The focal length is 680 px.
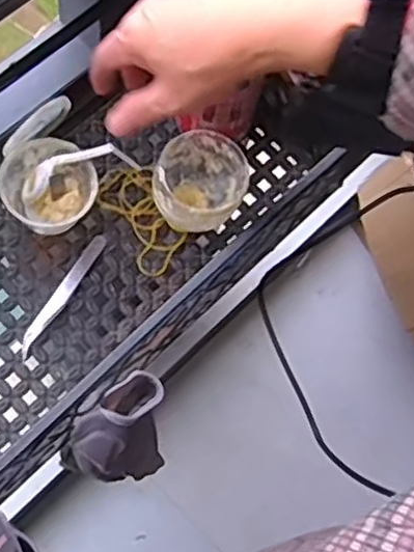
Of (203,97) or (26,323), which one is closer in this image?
(203,97)

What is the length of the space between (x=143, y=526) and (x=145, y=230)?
3.147ft

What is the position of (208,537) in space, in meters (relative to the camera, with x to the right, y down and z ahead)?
(0.002, 0.531, 1.355)

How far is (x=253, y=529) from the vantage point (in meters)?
1.393

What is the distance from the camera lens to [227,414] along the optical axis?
4.771 feet

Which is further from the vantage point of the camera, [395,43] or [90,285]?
[90,285]

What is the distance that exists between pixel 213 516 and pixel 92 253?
3.229 feet

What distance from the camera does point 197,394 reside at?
1436 mm

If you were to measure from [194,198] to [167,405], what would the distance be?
929 mm

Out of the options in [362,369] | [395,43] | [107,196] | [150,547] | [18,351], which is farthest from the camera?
[362,369]

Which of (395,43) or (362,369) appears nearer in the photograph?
(395,43)

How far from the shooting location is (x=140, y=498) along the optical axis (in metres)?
1.348

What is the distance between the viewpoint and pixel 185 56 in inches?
15.44

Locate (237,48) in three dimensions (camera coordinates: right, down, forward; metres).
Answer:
(0.015, -0.120, 0.375)

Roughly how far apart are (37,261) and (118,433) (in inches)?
6.41

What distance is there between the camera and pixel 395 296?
1.403 metres

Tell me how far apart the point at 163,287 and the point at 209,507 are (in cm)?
95.9

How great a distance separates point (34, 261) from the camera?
53.2 cm

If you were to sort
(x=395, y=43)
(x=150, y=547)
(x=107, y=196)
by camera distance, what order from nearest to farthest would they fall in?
(x=395, y=43), (x=107, y=196), (x=150, y=547)

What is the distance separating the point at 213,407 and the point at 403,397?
492mm

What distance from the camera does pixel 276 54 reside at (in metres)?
0.370

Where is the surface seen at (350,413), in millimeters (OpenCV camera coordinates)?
(345, 336, 1677)

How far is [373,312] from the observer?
163.4 centimetres
